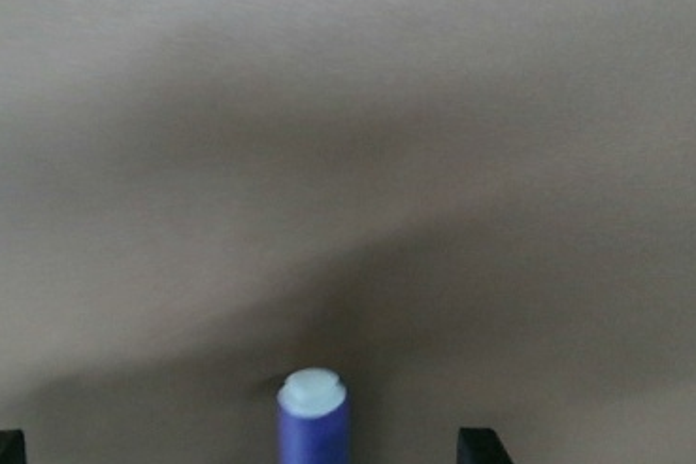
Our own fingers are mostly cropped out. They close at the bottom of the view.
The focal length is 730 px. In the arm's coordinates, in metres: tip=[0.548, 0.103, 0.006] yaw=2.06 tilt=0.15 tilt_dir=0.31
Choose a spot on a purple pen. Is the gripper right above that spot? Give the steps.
Purple pen: pixel (314, 408)
Where the gripper would land: (247, 416)
Gap right in the picture ≈ 0.016 m
Gap up in the picture ≈ 0.009 m
Picture right, in the arm's axes = (cos(yaw), sin(yaw)) = (cos(2.06), sin(2.06)) = (-0.470, 0.883)
Picture up, in the arm's axes = (-sin(yaw), cos(yaw)) = (-0.883, -0.470)
Move = gap right × picture right + gap up × picture up = 0.016 × (-0.470, 0.883) + 0.009 × (-0.883, -0.470) = (-0.015, 0.010) m
Target = tip + move = (0.548, 0.103) + (-0.015, 0.010) = (0.533, 0.113) m
Distance to move = √((-0.015)² + 0.010²) = 0.018 m
Lined up (within 0.02 m)? 0.018 < 0.02, so yes
